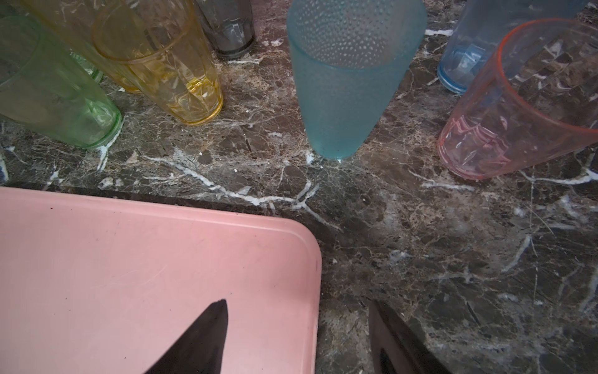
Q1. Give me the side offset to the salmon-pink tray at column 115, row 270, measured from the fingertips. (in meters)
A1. My estimate is 0.169 meters left.

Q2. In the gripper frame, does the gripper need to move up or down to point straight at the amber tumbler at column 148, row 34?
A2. It's up in the gripper's frame.

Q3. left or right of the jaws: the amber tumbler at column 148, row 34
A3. The amber tumbler at column 148, row 34? left.

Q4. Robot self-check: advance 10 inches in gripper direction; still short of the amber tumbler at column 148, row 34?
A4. nope

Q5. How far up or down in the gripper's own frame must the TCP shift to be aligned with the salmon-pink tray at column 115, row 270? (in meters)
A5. It's 0.063 meters down.

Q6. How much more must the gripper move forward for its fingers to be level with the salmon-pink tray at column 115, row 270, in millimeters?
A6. 87 millimeters more.

